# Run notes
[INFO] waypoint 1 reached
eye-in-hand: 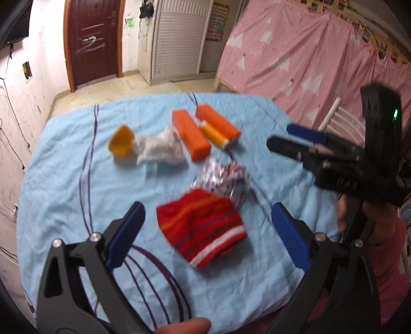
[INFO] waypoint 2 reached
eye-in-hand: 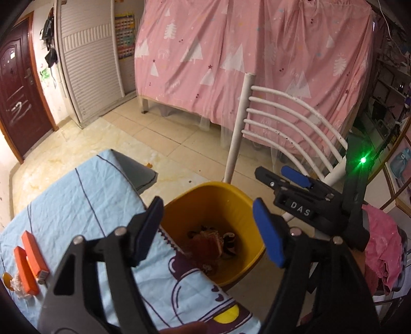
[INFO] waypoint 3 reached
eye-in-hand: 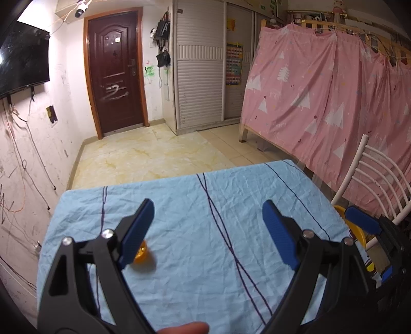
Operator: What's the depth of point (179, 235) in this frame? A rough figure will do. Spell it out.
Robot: Twenty-one centimetres
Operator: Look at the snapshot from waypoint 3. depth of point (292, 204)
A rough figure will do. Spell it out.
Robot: Twenty-six centimetres
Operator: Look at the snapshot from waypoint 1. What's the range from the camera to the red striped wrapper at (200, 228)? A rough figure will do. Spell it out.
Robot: Thirteen centimetres
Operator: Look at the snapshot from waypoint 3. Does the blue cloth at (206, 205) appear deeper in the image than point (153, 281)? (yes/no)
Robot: Yes
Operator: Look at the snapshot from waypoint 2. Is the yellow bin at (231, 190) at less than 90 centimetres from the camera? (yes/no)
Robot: Yes
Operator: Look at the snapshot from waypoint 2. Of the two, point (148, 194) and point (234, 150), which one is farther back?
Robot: Point (148, 194)
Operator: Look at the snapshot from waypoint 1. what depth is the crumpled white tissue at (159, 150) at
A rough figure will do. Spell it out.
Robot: Eighteen centimetres
